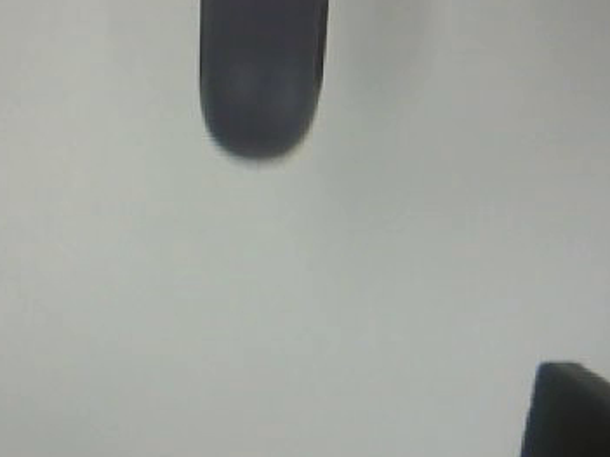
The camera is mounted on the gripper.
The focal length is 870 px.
what depth is the surface at (106, 143) at
12.5 inches.
Distance of the surface at (602, 106) from the lens?
12.6 inches.
Please report the distance between the lens and the surface at (459, 264).
12.9 inches.
